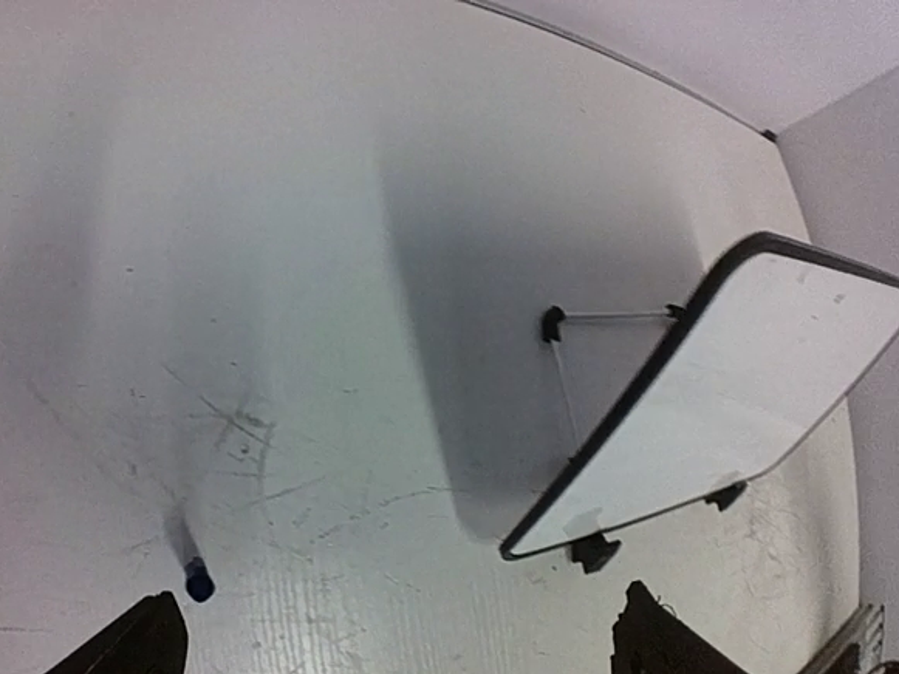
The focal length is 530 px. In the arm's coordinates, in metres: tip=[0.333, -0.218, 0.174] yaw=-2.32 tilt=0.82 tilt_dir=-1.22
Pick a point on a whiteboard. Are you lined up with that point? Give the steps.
Whiteboard: pixel (788, 320)
Where the gripper would land if it went straight down: (250, 549)
Error right in the image: about 0.169 m
Error up in the image: about 0.088 m
Image right, in the arm's axes = (cos(yaw), sin(yaw)) = (cos(-2.32), sin(-2.32)) = (-0.681, -0.732)
Image up, in the arm's axes = (-sin(yaw), cos(yaw)) = (0.732, -0.681)
Move = error right * image right + error up * image up = 0.169 * (-0.681, -0.732) + 0.088 * (0.732, -0.681) = (-0.051, -0.184) m
New position = tip + move = (0.333, -0.218) + (-0.051, -0.184) = (0.282, -0.402) m
Distance to move = sqrt((-0.051)^2 + (-0.184)^2) = 0.191 m
Lined up (within 0.02 m)? 0.191 >= 0.02, so no
